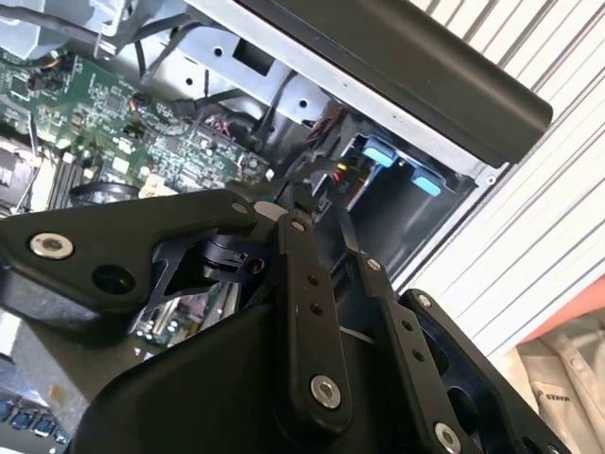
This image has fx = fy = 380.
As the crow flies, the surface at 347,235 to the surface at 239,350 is 71 mm.
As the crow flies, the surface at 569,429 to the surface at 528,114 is 557 mm.
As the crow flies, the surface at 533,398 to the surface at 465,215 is 509 mm.
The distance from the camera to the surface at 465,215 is 202 mm.
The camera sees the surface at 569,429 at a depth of 523 mm.
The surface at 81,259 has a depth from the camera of 67 mm.
